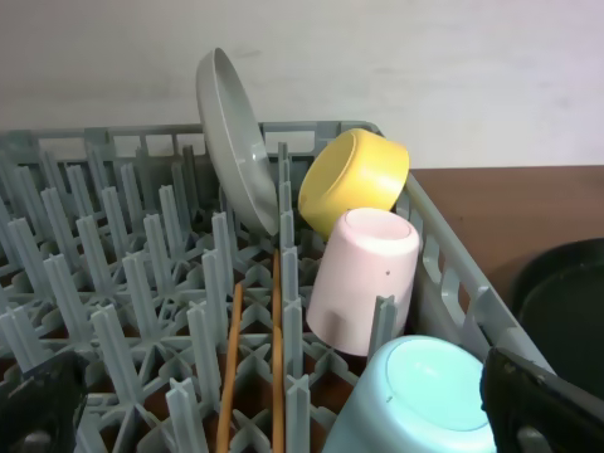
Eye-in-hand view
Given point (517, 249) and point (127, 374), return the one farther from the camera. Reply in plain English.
Probably point (517, 249).
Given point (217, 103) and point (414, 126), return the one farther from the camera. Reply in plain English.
Probably point (414, 126).
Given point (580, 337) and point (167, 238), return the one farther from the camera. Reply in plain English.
Probably point (167, 238).
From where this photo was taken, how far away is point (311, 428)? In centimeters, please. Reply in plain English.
It's roughly 24.9 cm from the lens.
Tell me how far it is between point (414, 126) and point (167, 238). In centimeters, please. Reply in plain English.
Around 39.5 cm.
